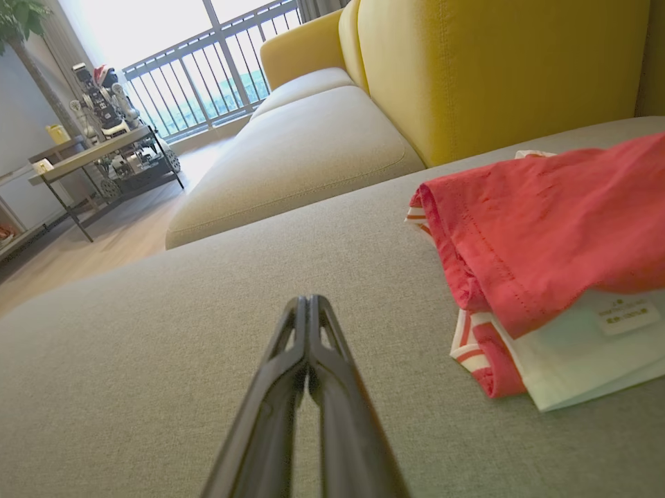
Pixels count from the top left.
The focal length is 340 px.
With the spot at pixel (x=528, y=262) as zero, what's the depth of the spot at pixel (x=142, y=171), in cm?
257.1cm

